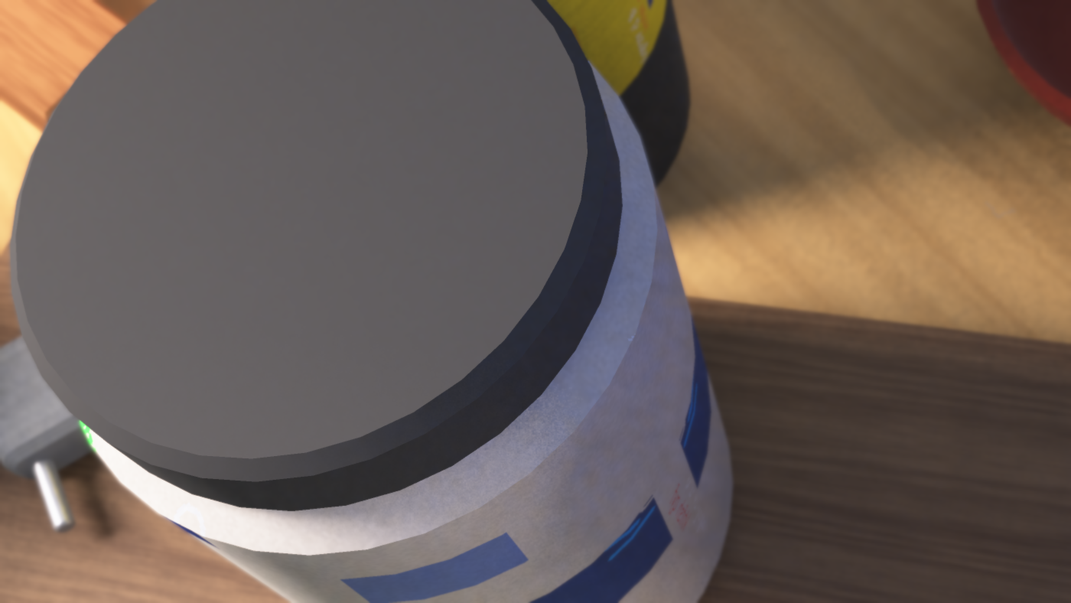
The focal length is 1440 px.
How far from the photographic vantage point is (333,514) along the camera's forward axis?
0.567 feet

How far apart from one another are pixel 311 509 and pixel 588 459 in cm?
3.6

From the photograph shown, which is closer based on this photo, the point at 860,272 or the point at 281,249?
the point at 281,249

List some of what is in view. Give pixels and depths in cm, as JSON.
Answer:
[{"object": "jar", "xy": [376, 304], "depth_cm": 16.5}]

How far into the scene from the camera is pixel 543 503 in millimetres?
183

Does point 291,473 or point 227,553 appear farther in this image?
point 227,553

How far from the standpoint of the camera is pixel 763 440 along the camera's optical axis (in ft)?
0.927

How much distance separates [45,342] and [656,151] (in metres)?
0.161

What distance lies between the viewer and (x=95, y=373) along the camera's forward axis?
16.9 centimetres

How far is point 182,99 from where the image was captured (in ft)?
0.604

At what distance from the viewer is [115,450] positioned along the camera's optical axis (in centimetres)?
18.5

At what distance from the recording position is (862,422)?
280mm

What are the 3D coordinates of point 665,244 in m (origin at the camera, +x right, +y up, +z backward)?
(0.018, 0.008, -0.194)

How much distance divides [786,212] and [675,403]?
0.353ft

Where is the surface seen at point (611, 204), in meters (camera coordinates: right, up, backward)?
(0.009, 0.012, -0.172)

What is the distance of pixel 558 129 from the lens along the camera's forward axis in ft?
0.557

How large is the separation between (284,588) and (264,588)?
9.6 centimetres
